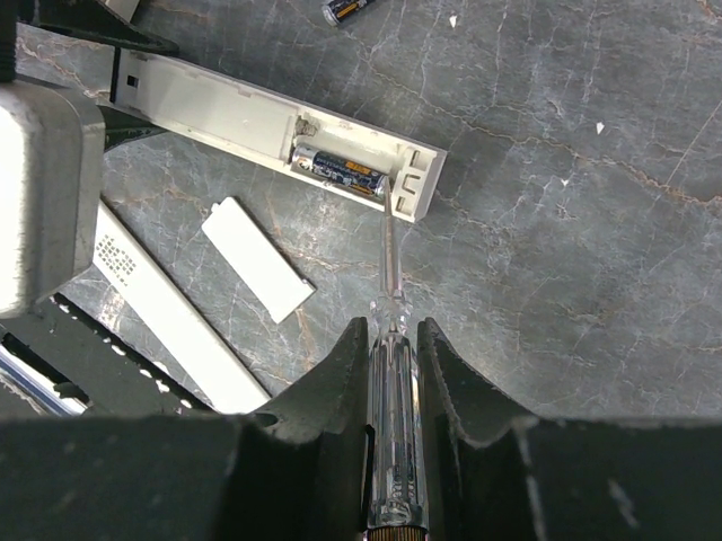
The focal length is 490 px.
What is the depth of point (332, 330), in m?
0.23
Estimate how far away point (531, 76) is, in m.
0.19
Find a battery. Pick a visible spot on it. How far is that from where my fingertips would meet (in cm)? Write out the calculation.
Where the fingertips would meet: at (395, 327), depth ≈ 15.0 cm
Battery: at (324, 163), depth ≈ 19.8 cm
Ahead = object depth − fingertip depth = 19.8 − 15.0 = 4.8 cm
Right of the fingertips ≈ -2.9 cm
Down from the fingertips ≈ -6.1 cm
Total distance = √(ahead² + right² + down²) = √(4.8² + (-2.9)² + (-6.1)²) = 8.3 cm
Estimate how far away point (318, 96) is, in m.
0.21
